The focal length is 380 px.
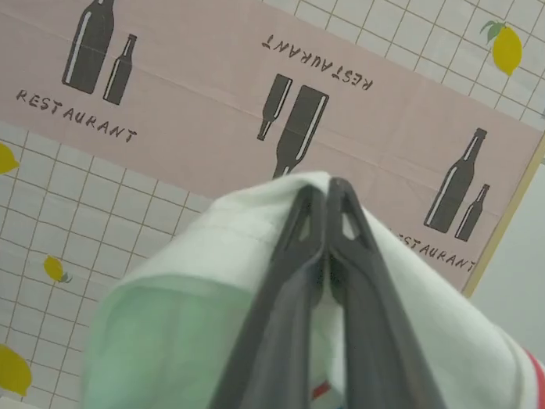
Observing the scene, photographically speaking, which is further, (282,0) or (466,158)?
(466,158)

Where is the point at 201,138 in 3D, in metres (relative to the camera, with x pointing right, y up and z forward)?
(-0.108, 0.103, 0.582)

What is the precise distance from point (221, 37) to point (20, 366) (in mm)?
649

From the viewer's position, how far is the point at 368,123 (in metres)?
0.58

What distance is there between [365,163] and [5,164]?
1.792 ft

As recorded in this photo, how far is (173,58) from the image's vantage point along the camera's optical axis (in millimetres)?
546

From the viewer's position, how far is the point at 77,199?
0.61 metres

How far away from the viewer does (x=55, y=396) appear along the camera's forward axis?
0.72 meters

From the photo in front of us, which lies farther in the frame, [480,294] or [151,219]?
[480,294]

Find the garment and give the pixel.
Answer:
[165,334]

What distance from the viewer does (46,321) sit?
677mm

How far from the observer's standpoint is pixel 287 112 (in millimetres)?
571

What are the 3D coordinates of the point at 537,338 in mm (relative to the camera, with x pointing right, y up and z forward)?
(662, -338, 915)

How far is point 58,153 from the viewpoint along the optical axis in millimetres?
589

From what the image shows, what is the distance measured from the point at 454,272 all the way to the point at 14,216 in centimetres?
72.2

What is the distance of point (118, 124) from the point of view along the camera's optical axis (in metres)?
0.57

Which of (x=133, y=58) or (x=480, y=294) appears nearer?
(x=133, y=58)

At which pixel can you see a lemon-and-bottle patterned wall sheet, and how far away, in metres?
(125,93), 0.561 metres

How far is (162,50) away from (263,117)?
173mm
